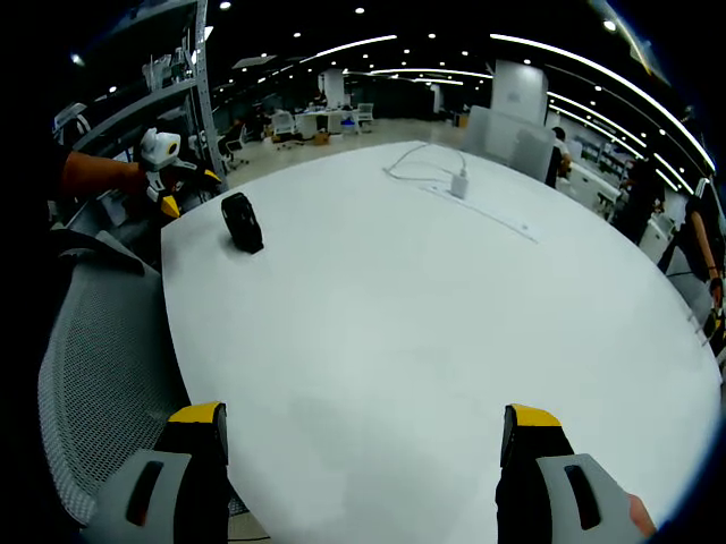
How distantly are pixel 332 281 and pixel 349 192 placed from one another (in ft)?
0.879

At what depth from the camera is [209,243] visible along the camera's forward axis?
0.381 meters

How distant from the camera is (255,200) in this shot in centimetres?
49.0

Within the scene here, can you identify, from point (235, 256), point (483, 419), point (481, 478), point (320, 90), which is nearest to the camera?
point (481, 478)

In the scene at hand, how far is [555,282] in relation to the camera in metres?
0.290

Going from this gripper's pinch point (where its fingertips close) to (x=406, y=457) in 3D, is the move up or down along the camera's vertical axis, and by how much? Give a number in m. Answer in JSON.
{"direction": "down", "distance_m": 0.076}

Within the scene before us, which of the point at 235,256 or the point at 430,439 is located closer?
the point at 430,439

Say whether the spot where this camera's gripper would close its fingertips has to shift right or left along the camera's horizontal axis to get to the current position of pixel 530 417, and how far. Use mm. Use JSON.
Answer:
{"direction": "right", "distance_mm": 73}

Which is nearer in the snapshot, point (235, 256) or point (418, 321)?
point (418, 321)

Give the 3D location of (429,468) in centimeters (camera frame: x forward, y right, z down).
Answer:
(14.9, 5.2, 14.7)

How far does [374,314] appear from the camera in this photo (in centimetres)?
26.1

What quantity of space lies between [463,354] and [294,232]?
0.310 meters

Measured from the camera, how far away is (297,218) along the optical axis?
0.412 metres

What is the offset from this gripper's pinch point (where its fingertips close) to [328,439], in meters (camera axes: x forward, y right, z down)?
(0.045, -0.035, 0.064)

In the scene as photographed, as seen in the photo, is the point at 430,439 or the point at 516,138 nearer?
the point at 430,439

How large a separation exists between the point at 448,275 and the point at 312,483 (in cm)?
27.9

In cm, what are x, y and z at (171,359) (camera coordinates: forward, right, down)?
(23.1, -25.6, 9.5)

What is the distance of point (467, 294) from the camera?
0.915 ft

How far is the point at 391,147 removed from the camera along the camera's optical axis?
76.8 centimetres

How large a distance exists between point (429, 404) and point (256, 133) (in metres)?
5.593

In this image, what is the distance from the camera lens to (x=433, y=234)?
36.8 centimetres

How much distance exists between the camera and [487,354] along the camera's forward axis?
8.70 inches

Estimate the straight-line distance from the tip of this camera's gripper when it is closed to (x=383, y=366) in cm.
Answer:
9.4

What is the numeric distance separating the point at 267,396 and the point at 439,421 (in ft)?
0.518

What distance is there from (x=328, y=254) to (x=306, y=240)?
52mm

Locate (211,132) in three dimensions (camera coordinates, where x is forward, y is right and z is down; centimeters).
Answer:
(77.8, -72.7, -73.6)

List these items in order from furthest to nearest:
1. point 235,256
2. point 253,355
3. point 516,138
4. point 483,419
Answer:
point 516,138 > point 235,256 > point 253,355 > point 483,419
